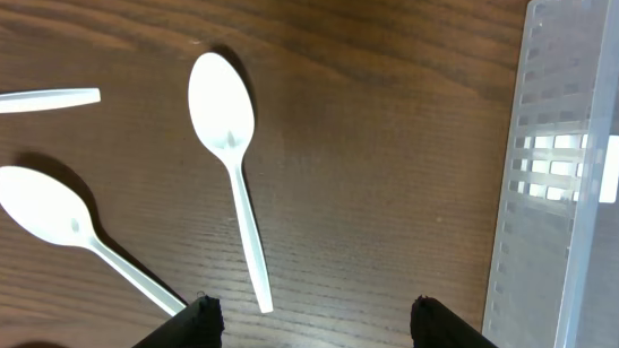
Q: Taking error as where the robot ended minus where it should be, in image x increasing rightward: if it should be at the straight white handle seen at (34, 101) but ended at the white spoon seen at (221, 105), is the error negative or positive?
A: Positive.
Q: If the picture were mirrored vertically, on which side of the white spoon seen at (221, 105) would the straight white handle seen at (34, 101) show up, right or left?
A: Left.
